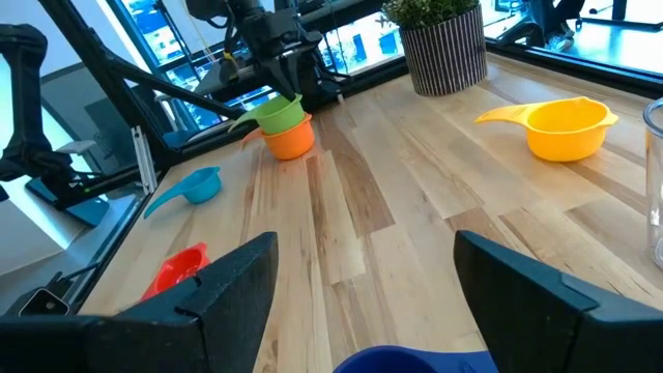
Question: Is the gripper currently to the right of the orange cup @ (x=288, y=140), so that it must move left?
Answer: yep

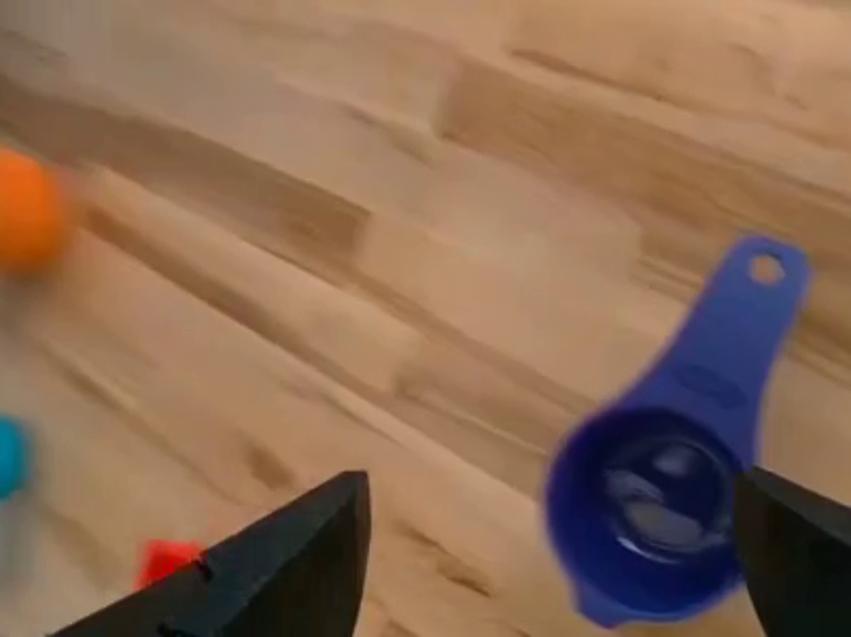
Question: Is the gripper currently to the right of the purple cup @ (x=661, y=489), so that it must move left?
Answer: nope

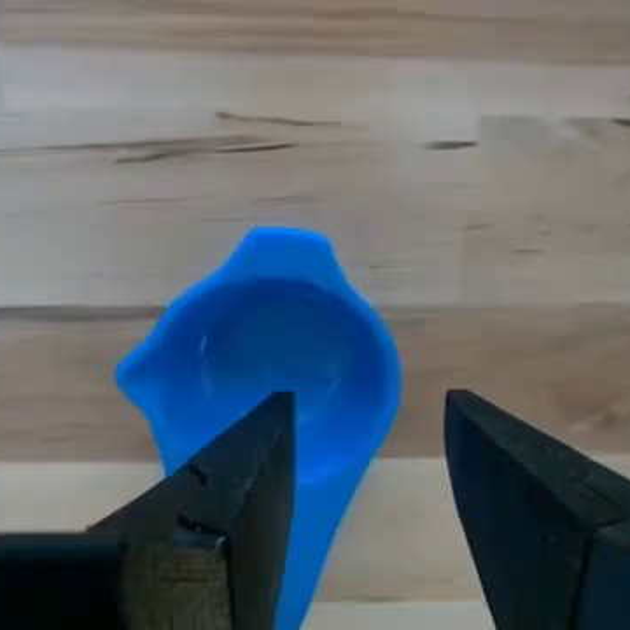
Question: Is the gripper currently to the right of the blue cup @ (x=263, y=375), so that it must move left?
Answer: yep

